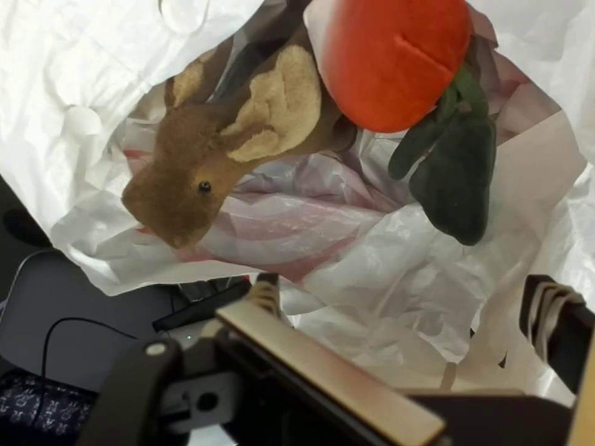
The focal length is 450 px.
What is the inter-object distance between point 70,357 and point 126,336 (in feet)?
0.35

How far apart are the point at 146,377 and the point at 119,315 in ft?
2.01

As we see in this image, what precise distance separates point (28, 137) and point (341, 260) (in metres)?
0.21

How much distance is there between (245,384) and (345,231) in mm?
272

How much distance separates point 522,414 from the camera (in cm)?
8.6

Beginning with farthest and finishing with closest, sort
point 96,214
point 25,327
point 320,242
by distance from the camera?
1. point 25,327
2. point 320,242
3. point 96,214

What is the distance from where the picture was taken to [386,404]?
0.259ft

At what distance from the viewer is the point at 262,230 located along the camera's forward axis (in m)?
0.39

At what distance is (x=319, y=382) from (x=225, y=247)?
0.31 m

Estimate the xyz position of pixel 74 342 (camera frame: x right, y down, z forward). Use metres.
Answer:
(-0.329, 0.176, 0.686)

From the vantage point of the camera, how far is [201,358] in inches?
4.28

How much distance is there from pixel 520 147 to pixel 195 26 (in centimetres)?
20.6

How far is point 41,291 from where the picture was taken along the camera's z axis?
0.62 meters

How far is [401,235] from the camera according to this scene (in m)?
0.34

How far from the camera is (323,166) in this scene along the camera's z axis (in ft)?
1.26

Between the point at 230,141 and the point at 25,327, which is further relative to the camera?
the point at 25,327

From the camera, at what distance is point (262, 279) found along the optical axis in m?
0.14

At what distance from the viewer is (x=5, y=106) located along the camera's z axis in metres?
0.22

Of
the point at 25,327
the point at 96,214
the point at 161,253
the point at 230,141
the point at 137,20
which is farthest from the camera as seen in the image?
the point at 25,327

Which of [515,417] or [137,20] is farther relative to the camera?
[137,20]

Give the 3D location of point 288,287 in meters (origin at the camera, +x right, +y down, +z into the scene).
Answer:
(-0.006, 0.046, 0.321)

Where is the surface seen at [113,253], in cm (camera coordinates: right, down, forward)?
(-12.3, 2.0, 30.9)

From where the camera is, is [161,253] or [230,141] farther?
[161,253]
